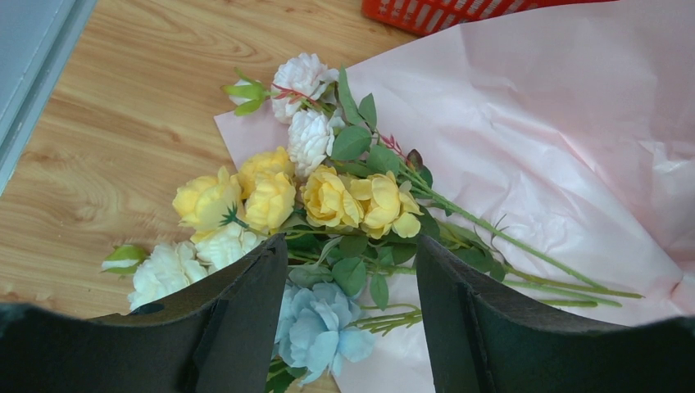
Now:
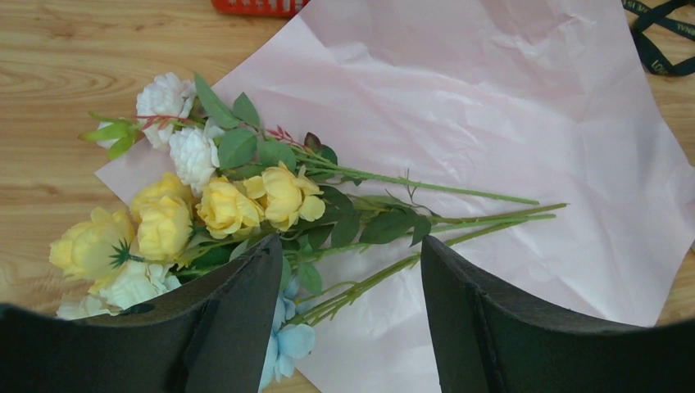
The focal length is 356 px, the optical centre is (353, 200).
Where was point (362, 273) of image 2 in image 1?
hidden
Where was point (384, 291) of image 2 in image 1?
hidden
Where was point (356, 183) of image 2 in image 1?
[447, 213]
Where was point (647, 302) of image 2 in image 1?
out of view
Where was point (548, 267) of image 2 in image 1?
hidden
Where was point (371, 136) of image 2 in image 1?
[469, 170]
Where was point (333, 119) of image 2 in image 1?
[437, 144]
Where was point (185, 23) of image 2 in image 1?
[329, 16]
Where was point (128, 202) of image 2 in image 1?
[235, 165]
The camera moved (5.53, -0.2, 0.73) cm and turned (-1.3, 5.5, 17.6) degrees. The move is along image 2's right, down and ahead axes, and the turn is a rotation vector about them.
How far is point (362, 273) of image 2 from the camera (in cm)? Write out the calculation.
Match in image 1: hidden, so can't triangulate
Depth ≈ 35.8 cm
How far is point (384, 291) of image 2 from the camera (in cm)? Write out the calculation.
Match in image 1: hidden, so can't triangulate
Depth ≈ 36.0 cm
